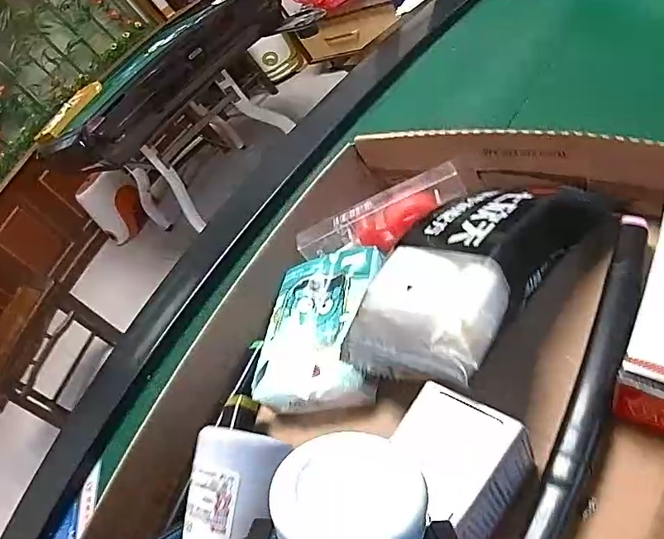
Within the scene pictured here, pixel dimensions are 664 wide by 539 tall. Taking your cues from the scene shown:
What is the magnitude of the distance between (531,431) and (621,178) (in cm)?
11.5

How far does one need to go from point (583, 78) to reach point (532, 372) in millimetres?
224

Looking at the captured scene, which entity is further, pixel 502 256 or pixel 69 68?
pixel 69 68

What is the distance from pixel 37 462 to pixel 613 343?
222.4 cm

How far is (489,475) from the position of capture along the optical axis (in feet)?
0.39

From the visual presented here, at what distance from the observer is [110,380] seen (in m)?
0.32

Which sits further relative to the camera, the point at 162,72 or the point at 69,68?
the point at 69,68

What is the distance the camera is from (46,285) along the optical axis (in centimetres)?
150.2

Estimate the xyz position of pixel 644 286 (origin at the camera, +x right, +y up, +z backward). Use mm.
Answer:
(113, 0, -162)

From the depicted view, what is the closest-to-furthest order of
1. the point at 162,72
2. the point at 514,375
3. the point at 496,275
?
the point at 496,275 < the point at 514,375 < the point at 162,72

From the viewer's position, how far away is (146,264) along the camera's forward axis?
226.1 cm

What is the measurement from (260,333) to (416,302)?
113mm

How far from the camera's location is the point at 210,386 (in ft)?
0.77

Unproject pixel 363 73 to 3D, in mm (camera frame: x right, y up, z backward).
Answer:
(26, 177, -431)

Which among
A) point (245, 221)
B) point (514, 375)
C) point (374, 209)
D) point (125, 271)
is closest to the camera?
point (514, 375)

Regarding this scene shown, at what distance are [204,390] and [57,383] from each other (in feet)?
6.96

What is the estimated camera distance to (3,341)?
146.9cm

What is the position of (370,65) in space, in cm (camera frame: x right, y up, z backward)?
(3.3, 18.8, -43.8)

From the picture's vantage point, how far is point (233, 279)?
0.32 meters

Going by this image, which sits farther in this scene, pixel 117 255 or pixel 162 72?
pixel 117 255

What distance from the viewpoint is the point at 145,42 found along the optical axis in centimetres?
280.9

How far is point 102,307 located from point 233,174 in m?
0.87

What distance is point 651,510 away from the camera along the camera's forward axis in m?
0.12
